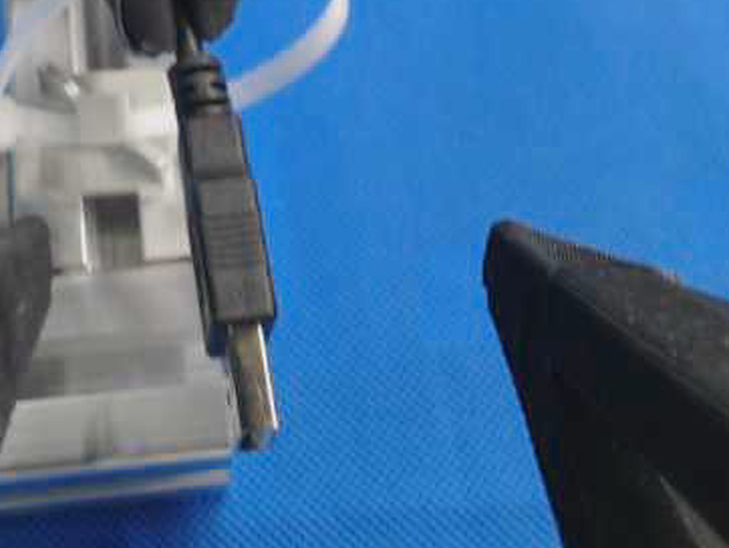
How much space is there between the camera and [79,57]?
0.19 meters

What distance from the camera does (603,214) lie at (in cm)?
22.9

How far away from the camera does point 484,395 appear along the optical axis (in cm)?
21.5

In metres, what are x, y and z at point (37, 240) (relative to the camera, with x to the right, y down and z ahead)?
(-0.039, -0.004, 0.152)

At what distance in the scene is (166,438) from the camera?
0.18m

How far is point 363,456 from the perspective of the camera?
0.21m

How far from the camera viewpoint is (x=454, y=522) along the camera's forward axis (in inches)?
8.15

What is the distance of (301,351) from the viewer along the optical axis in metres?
0.21

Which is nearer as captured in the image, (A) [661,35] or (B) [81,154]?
(B) [81,154]

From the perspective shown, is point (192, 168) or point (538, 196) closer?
point (192, 168)

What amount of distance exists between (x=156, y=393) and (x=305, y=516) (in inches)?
1.45

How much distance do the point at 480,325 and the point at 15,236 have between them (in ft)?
0.32

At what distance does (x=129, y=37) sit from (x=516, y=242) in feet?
0.19

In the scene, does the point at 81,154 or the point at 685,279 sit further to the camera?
the point at 685,279

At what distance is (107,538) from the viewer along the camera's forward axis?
7.81 inches

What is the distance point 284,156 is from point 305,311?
2.9cm

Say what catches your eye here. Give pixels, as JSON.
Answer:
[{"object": "wire", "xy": [230, 242]}]

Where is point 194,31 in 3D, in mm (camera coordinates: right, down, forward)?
(-22, -31, 162)
